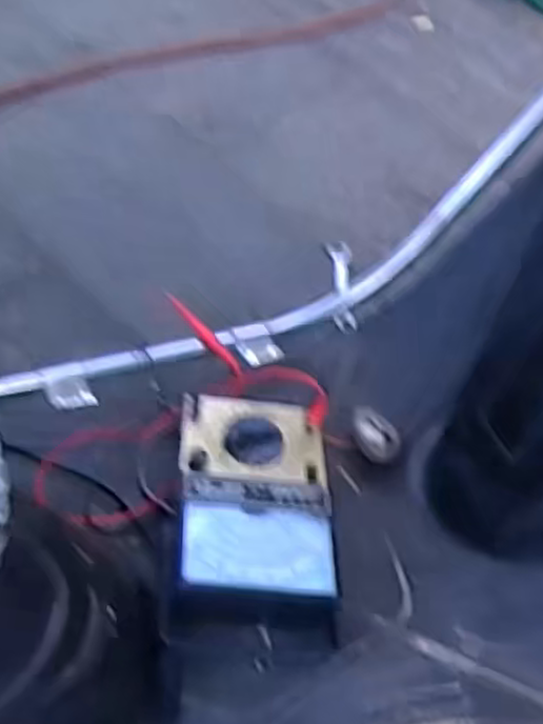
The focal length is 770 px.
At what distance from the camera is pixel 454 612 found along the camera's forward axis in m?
0.56

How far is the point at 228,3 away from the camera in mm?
1411

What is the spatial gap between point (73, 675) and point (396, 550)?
268 mm

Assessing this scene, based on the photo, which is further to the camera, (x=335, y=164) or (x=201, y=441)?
(x=335, y=164)

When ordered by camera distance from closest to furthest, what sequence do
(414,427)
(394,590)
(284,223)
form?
(394,590) < (414,427) < (284,223)

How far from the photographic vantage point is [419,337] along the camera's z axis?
0.70 meters

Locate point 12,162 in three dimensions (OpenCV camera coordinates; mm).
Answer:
(-388, -298, 1152)

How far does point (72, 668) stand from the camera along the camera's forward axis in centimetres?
42.7

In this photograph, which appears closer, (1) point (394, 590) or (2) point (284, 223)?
(1) point (394, 590)

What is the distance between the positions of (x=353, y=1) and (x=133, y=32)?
39.9cm

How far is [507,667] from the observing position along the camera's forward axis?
53.8cm

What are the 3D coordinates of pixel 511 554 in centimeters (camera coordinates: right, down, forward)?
(17.5, 14.1, 57.2)

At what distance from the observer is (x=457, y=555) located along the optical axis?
59.1cm

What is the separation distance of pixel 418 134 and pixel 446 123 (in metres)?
0.05

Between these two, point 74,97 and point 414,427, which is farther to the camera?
point 74,97

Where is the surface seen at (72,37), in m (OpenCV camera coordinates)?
(-0.342, -0.554, 1.331)

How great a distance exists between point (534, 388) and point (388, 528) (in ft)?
0.57

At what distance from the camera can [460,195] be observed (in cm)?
72.2

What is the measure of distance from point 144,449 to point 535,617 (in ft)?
1.03

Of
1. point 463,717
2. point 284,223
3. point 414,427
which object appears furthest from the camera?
point 284,223

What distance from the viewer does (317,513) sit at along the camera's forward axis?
0.54m

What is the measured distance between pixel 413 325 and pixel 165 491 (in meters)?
0.27

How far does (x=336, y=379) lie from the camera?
0.71 meters
